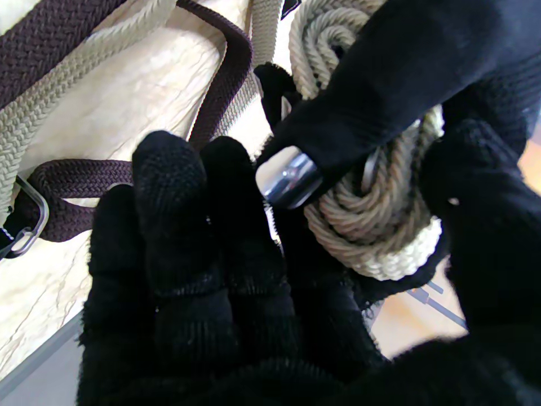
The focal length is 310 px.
Query: With the spot at pixel (377, 51) as zero, what's the depth of the spot at pixel (25, 30)?
Result: Around 6.4 centimetres, I think.
Query: Quick one: the spot at pixel (309, 163) nearer the lens than the spot at pixel (47, 343)? Yes or no?
Result: Yes.
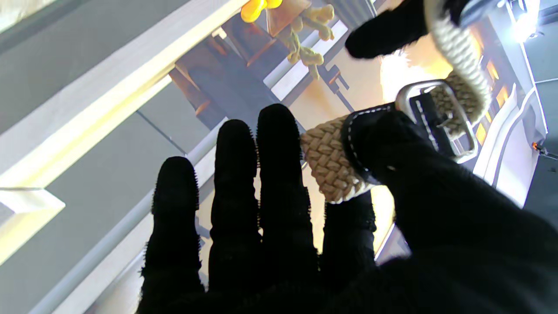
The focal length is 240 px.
Query: Quick one: the spot at pixel (128, 199) nearer the lens than the spot at pixel (429, 145)? Yes or no?
Result: No.
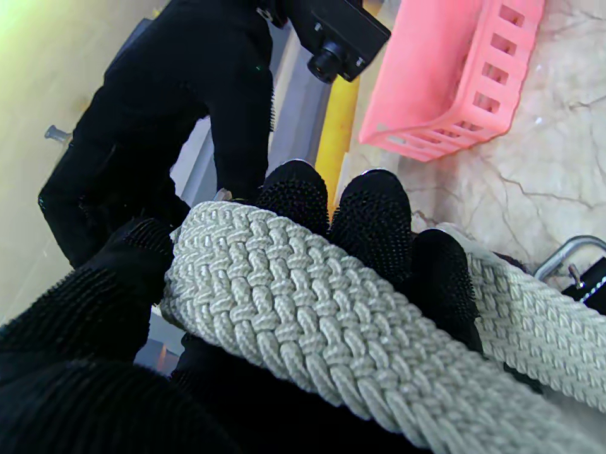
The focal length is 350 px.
Query: Quick one: the spot at pixel (427, 53) nearer the lens than the spot at pixel (513, 48)? Yes or no?
Result: No.
